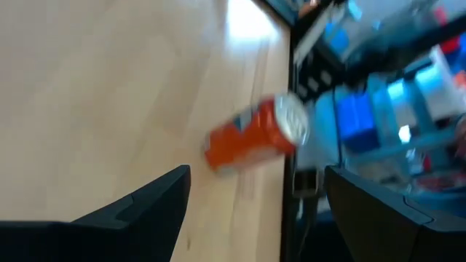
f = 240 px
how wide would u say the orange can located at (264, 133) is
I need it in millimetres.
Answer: 56
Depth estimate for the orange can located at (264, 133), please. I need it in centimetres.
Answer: 22.9
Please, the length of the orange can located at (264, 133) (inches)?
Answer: 5.2
